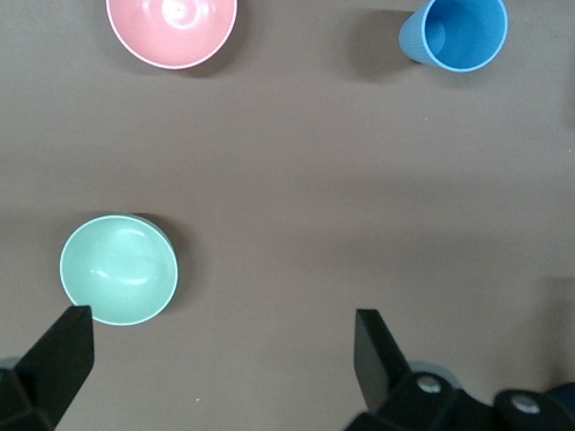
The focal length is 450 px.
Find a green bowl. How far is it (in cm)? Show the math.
Location: (118, 261)
Edge pixels: (60, 270), (176, 270)
Span in the image = 176 - 60 = 116 px
Real span: about 13.3 cm
Depth = focal length * real span / span in the image = 450 * 13.3 / 116 = 51.6 cm
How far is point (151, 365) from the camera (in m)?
0.589
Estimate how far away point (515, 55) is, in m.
0.528
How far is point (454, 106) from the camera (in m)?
0.537
